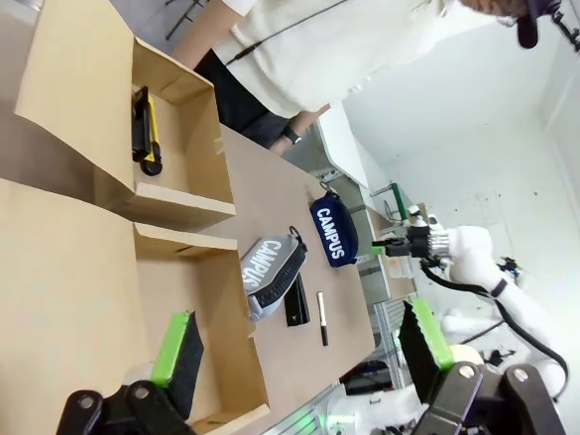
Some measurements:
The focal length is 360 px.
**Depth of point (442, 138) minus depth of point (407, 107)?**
Approx. 473 mm

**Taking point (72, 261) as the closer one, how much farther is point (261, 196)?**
Approx. 542 mm

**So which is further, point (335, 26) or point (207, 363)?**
Point (335, 26)

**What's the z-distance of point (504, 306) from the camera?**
Approx. 808 mm

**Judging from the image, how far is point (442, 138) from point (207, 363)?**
Approx. 3273 mm

